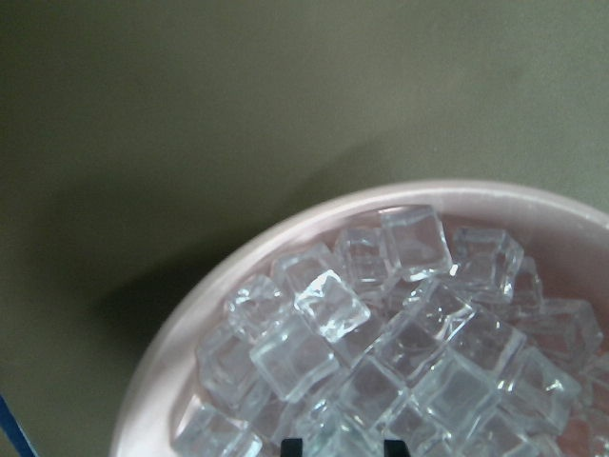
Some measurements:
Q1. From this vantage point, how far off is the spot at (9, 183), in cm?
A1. Around 22 centimetres

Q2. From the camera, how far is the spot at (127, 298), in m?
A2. Around 0.22 metres

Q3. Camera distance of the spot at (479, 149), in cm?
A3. Around 22 centimetres

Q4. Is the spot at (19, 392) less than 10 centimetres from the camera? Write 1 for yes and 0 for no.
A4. 0

